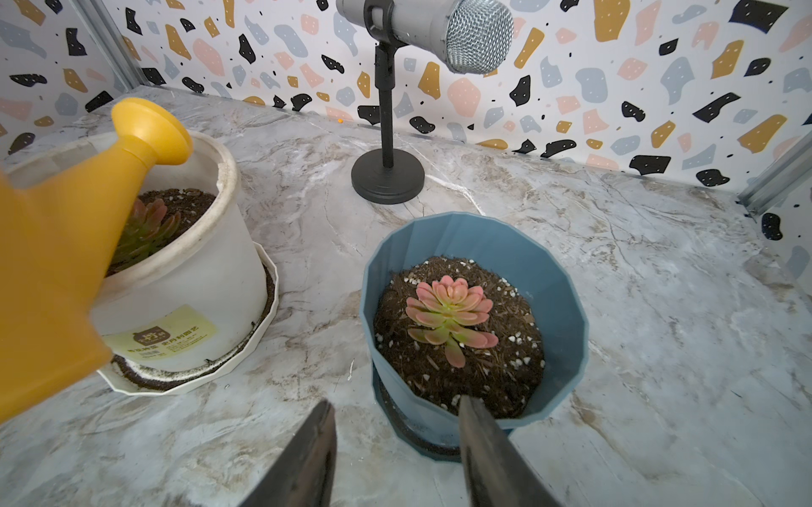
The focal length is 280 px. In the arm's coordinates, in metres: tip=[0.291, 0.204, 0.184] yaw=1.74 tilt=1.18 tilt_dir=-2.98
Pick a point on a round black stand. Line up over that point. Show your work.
Round black stand: pixel (385, 185)
Spot straight below the gripper: (398, 474)
Gap right in the image: about -0.023 m
Gap up in the image: about 0.305 m
Image right, in the arm's axes = (cos(yaw), sin(yaw)) = (cos(1.74), sin(1.74)) = (-0.168, 0.986)
Image up, in the arm's axes = (-sin(yaw), cos(yaw)) = (-0.986, -0.168)
Move = gap right * image right + gap up * image up = -0.023 * (-0.168, 0.986) + 0.305 * (-0.986, -0.168) = (-0.297, -0.074) m
Goal = tip + move = (0.291, 0.204) + (-0.297, -0.074) = (-0.006, 0.130) m
Distance to move = sqrt((-0.297)^2 + (-0.074)^2) = 0.306 m
Lined up already (within 0.02 m)? 0.306 >= 0.02, so no
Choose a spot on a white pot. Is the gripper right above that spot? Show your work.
White pot: pixel (179, 309)
Spot straight below the gripper: (398, 474)
Gap right in the image: about -0.155 m
Gap up in the image: about 0.077 m
Image right, in the arm's axes = (cos(yaw), sin(yaw)) = (cos(1.74), sin(1.74)) = (-0.168, 0.986)
Image up, in the arm's axes = (-sin(yaw), cos(yaw)) = (-0.986, -0.168)
Move = gap right * image right + gap up * image up = -0.155 * (-0.168, 0.986) + 0.077 * (-0.986, -0.168) = (-0.050, -0.166) m
Goal = tip + move = (0.291, 0.204) + (-0.050, -0.166) = (0.241, 0.038) m
Distance to move = sqrt((-0.050)^2 + (-0.166)^2) = 0.173 m
Lined up (within 0.02 m)? 0.173 >= 0.02, so no
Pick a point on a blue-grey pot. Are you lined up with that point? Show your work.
Blue-grey pot: pixel (449, 235)
Spot straight below the gripper: (398, 474)
Gap right in the image: about 0.040 m
Gap up in the image: about 0.139 m
Image right, in the arm's axes = (cos(yaw), sin(yaw)) = (cos(1.74), sin(1.74)) = (-0.168, 0.986)
Image up, in the arm's axes = (-sin(yaw), cos(yaw)) = (-0.986, -0.168)
Move = gap right * image right + gap up * image up = 0.040 * (-0.168, 0.986) + 0.139 * (-0.986, -0.168) = (-0.144, 0.016) m
Goal = tip + move = (0.291, 0.204) + (-0.144, 0.016) = (0.147, 0.220) m
Distance to move = sqrt((-0.144)^2 + 0.016^2) = 0.145 m
Lined up (within 0.02 m)? 0.145 >= 0.02, so no
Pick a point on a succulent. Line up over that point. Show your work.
Succulent: pixel (449, 305)
Spot straight below the gripper: (398, 474)
Gap right in the image: about 0.035 m
Gap up in the image: about 0.081 m
Image right, in the arm's axes = (cos(yaw), sin(yaw)) = (cos(1.74), sin(1.74)) = (-0.168, 0.986)
Image up, in the arm's axes = (-sin(yaw), cos(yaw)) = (-0.986, -0.168)
Move = gap right * image right + gap up * image up = 0.035 * (-0.168, 0.986) + 0.081 * (-0.986, -0.168) = (-0.086, 0.021) m
Goal = tip + move = (0.291, 0.204) + (-0.086, 0.021) = (0.205, 0.225) m
Distance to move = sqrt((-0.086)^2 + 0.021^2) = 0.089 m
Lined up already (within 0.02 m)? 0.089 >= 0.02, so no
